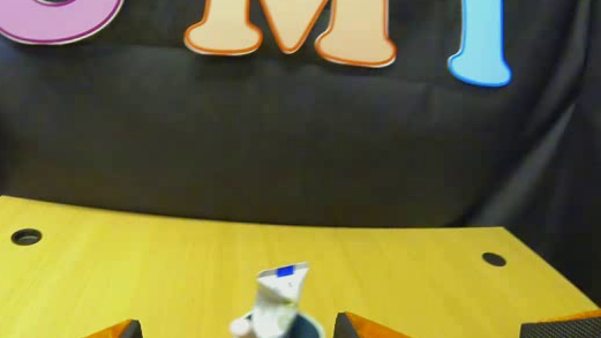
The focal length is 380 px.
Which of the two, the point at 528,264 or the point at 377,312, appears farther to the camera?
the point at 528,264

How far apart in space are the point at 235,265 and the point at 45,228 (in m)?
0.328

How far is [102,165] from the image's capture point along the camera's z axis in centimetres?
55.1

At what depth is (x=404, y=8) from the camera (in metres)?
0.558

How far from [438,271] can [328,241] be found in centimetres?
21.8

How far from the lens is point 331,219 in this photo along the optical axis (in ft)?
2.292

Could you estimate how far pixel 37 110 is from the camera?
0.475m

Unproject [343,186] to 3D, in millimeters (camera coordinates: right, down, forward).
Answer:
(79, 36, 671)

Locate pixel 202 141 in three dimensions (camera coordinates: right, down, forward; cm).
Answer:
(-15.6, -5.1, 57.4)

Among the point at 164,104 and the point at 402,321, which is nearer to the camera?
the point at 402,321

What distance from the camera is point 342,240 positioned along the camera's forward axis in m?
0.672

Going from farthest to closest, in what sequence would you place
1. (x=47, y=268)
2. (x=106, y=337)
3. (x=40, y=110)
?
(x=40, y=110) > (x=47, y=268) > (x=106, y=337)

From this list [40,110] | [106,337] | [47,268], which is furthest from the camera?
[40,110]

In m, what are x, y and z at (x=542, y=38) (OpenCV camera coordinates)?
(0.561, -0.321, 0.651)

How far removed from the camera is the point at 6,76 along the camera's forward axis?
0.432 metres

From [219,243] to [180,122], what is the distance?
0.766ft

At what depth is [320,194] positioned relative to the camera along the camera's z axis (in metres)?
0.668

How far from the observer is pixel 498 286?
595 mm

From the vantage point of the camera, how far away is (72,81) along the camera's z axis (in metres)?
0.474

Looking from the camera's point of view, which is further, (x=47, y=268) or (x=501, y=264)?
(x=501, y=264)

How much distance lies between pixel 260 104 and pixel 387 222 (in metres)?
0.374

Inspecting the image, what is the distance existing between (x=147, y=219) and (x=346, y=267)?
1.174ft

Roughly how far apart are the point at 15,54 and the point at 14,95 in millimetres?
77
